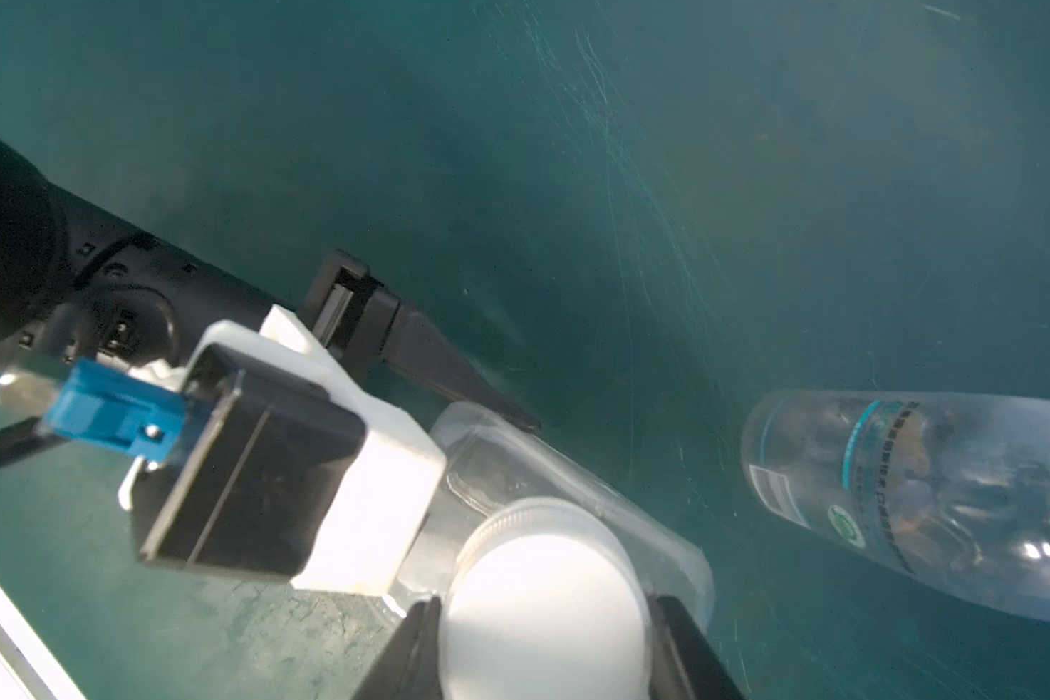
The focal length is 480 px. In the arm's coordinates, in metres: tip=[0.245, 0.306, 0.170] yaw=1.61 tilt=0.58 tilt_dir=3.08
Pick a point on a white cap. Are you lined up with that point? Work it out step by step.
White cap: at (543, 618)
Going straight down, the gripper lands at: (530, 631)
Gap right in the picture ≈ 0.002 m
Gap up in the picture ≈ 0.007 m
Picture right, in the arm's axes = (cos(yaw), sin(yaw)) = (cos(1.61), sin(1.61)) = (-0.039, 0.999)
Picture up, in the arm's axes = (-sin(yaw), cos(yaw)) = (-0.999, -0.039)
Move = gap right × picture right + gap up × picture up = 0.002 × (-0.039, 0.999) + 0.007 × (-0.999, -0.039) = (-0.007, 0.002) m
Target = tip + move = (0.245, 0.306) + (-0.007, 0.002) = (0.238, 0.308) m
Length of the move = √((-0.007)² + 0.002²) = 0.007 m
Lined up (within 0.02 m)? 0.007 < 0.02, so yes
